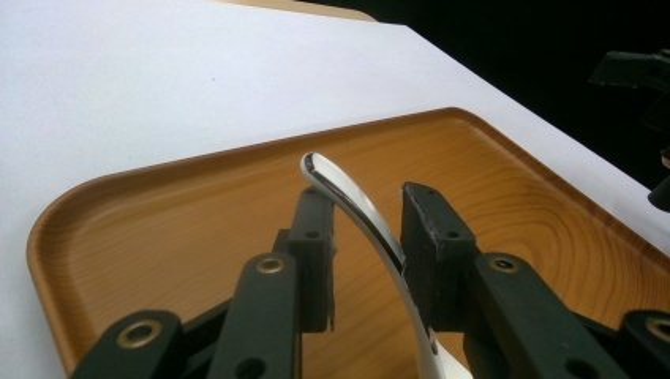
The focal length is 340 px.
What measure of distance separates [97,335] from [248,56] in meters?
0.252

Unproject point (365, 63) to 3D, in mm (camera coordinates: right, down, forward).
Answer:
(35, -146, 397)

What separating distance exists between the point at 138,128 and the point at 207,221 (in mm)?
77

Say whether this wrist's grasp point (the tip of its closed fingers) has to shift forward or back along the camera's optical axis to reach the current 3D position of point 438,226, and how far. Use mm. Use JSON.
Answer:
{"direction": "back", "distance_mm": 35}

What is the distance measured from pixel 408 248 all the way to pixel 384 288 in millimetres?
82

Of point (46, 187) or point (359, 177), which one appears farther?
point (359, 177)

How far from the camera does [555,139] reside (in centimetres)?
46.0

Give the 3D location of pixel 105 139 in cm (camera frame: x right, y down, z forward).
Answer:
(-11.9, -2.6, 17.6)

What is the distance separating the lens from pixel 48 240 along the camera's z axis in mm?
121

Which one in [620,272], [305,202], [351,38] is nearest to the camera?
[305,202]

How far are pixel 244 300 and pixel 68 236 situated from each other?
111mm

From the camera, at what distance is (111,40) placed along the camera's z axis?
241mm

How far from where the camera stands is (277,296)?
61 millimetres

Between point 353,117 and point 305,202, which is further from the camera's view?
point 353,117

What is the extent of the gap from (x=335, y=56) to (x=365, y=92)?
0.234ft

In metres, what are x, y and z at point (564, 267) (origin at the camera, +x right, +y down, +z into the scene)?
(0.163, 0.055, 0.242)

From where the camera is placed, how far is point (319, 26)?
0.435m

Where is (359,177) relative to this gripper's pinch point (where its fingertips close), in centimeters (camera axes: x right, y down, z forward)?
(0.6, -1.6, 11.4)

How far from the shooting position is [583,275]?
243 millimetres

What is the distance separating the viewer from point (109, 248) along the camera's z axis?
0.438 feet

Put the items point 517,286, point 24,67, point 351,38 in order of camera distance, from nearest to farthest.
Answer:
point 517,286, point 24,67, point 351,38

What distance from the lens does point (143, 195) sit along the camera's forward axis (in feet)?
0.510

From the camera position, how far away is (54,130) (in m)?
0.168

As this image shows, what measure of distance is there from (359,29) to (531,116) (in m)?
0.282

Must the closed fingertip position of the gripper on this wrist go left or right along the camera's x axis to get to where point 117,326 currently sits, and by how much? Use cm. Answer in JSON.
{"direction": "left", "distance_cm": 4.5}

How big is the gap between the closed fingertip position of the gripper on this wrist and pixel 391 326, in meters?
0.071

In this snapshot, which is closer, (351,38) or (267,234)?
(267,234)
